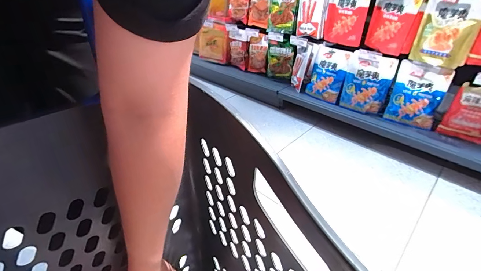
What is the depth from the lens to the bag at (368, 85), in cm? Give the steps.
Edge pixels: (376, 52), (357, 111)
Physical size parallel to the image plane ~ 29.2 cm
Apparent size = sqrt((376 - 357)**2 + (111 - 52)**2) = 62 px
Focal length ~ 270 px
Distance = focal length * physical size / apparent size = 270 * 29.2 / 62 = 127.2 cm
